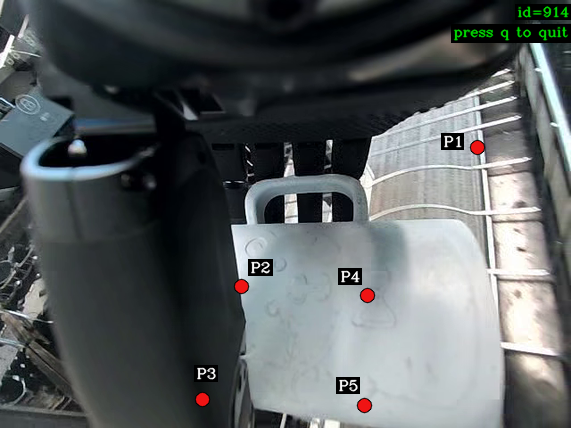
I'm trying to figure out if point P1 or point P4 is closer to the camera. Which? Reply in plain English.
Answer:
Point P4.
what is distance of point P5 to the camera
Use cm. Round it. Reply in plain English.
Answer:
Close to 7 cm.
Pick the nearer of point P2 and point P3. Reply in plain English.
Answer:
I'd say point P3.
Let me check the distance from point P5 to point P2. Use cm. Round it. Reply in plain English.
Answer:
It's about 5 cm.
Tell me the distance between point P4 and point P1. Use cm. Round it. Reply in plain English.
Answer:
About 23 cm, straight-line.
